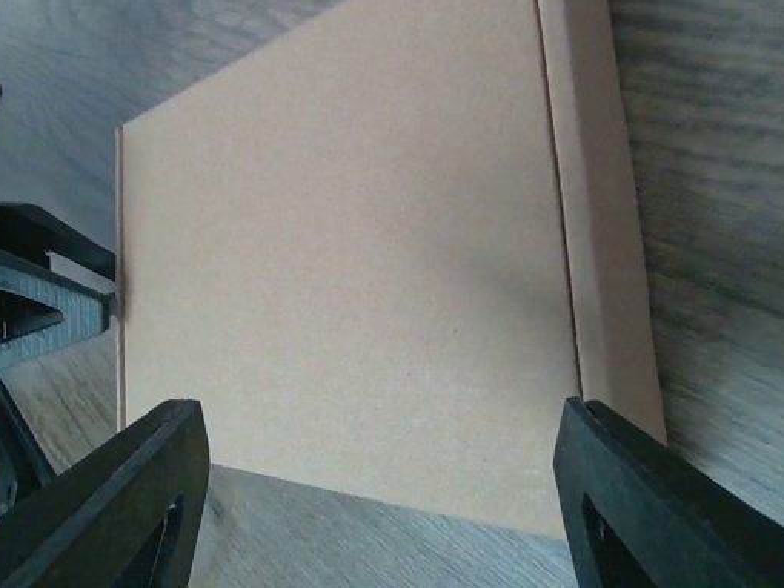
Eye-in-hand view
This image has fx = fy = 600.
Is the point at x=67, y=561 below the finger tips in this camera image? yes
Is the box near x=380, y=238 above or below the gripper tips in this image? above
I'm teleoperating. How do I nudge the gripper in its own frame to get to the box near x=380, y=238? 0.0 cm to the left, 0.5 cm up, 6.0 cm forward
